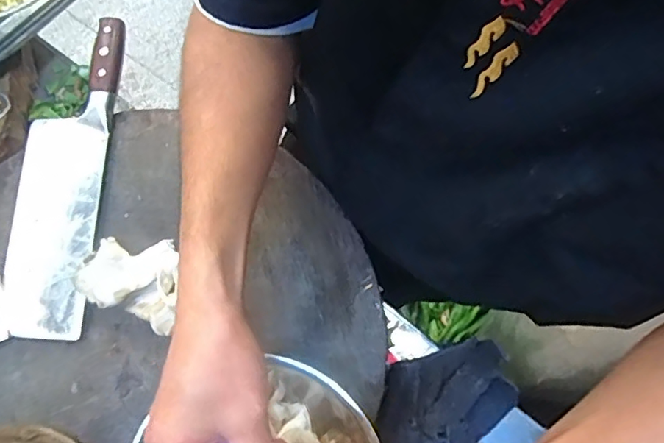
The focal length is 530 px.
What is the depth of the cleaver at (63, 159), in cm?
50.2
